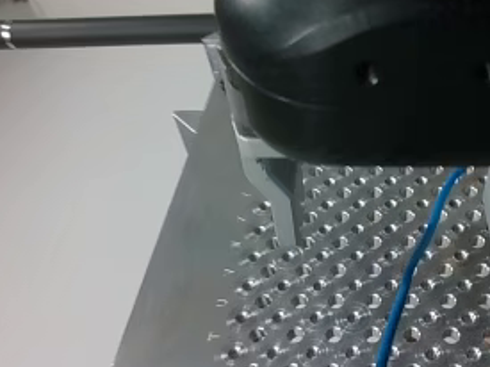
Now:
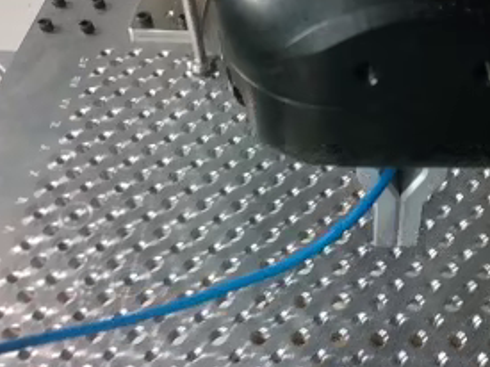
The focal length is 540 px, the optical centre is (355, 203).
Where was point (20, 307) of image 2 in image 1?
[253, 346]
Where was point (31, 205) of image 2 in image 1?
[244, 248]
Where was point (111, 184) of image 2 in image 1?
[314, 226]
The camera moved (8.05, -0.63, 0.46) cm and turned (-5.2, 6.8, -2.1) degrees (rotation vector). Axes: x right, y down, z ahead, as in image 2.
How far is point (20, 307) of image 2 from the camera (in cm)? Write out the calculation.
Match in image 1: (253, 346)
Lens distortion: small
With the camera's turn undone = (253, 346) rotated by (5.2, -6.8, 2.1) degrees = (183, 293)
Shift in x = 183 - 20 = 163 px
Pixels from centre = 183 - 355 = -172 px
Depth = (focal length · move right - pixels from centre · move ahead) / shift = (540 · 8.05 - (-172) · 0.46) / 163 = (4347 - (-79.12)) / 163 = 4426.12 / 163 = 27.2 cm
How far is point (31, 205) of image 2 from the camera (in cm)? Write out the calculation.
Match in image 1: (244, 248)
Lens distortion: small
With the camera's turn undone = (244, 248) rotated by (5.2, -6.8, 2.1) degrees = (175, 194)
Shift in x = 175 - 31 = 144 px
Pixels from centre = 175 - 355 = -180 px
Depth = (focal length · move right - pixels from centre · move ahead) / shift = (540 · 8.05 - (-180) · 0.46) / 144 = (4347 - (-82.8)) / 144 = 4429.8 / 144 = 30.8 cm
